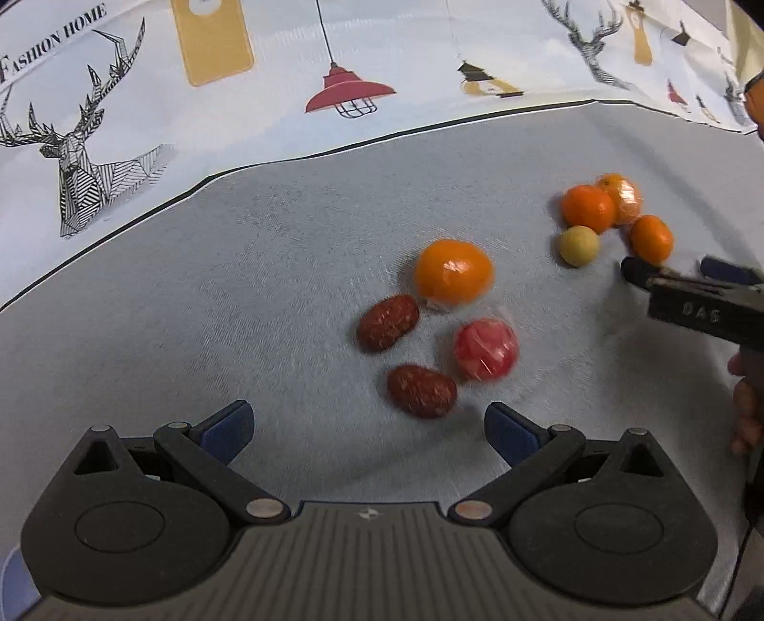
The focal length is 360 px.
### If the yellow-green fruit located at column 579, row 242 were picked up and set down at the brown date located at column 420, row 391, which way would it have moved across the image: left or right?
left

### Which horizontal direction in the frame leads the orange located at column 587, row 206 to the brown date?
left

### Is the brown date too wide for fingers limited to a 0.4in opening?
Yes.

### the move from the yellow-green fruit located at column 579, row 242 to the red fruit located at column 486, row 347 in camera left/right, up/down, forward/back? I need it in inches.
left by 3.0, down by 2.4, back by 1.3

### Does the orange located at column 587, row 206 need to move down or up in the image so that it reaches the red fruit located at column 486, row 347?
down

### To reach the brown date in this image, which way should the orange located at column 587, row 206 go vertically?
down

